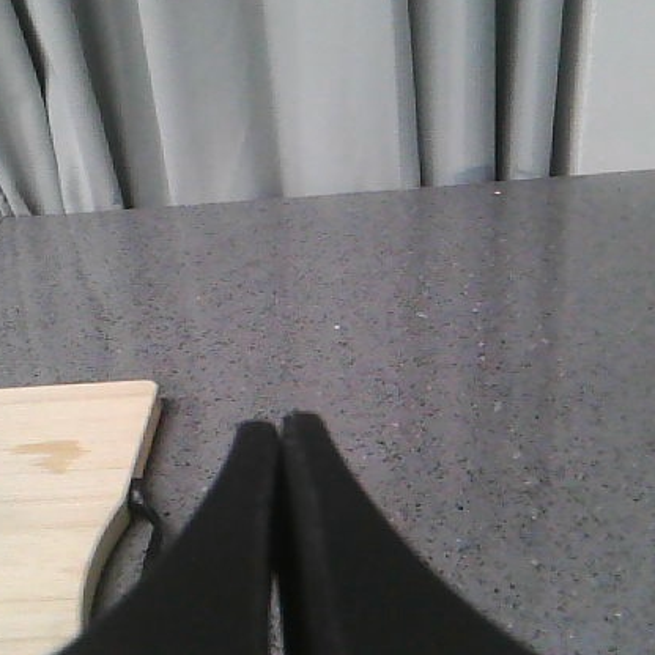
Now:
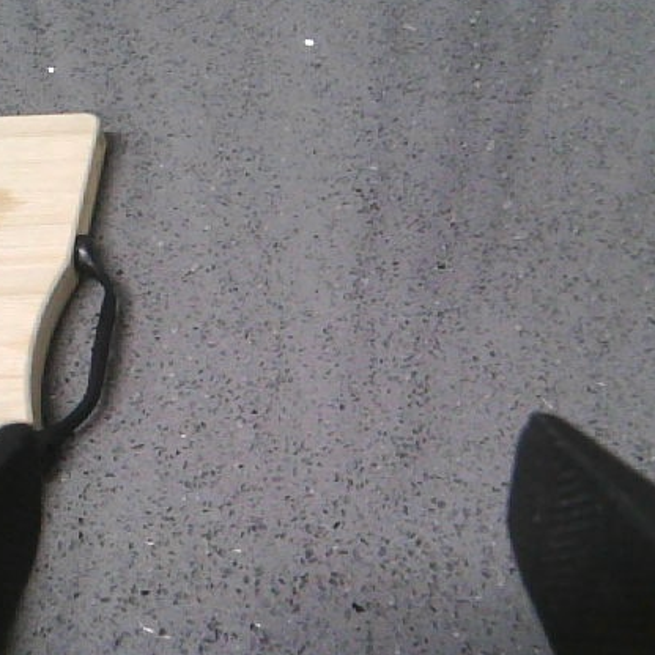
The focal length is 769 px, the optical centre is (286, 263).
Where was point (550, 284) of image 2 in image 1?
[561, 523]
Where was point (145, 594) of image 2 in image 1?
out of view
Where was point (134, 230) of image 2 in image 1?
[182, 478]
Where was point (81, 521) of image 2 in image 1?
out of view
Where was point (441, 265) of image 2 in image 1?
[460, 506]
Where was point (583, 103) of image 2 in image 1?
[577, 372]
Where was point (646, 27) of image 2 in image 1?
[625, 314]
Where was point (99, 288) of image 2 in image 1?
[149, 528]
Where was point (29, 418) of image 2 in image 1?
[78, 636]
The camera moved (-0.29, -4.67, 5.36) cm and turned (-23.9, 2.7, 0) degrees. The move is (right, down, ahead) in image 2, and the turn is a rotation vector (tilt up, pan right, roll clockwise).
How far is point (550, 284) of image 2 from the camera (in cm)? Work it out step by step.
Match in image 1: (561, 523)
Lens distortion: small
Without the rotation = (561, 523) rotated by (23.9, -2.7, 0) degrees = (508, 191)
Shift in y = 191 - 284 = -93 px
Pixels from centre = 191 - 263 = -72 px
Depth = (focal length · move down - pixels from centre · move ahead) / shift = (769 · (-4.67) - (-72) · 5.36) / (-93) = (-3591.23 - (-385.92)) / (-93) = -3205.31 / (-93) = 34.5 cm
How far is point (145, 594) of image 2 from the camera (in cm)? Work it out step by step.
Match in image 1: out of view, so can't triangulate
Estimated depth ≈ 26.5 cm
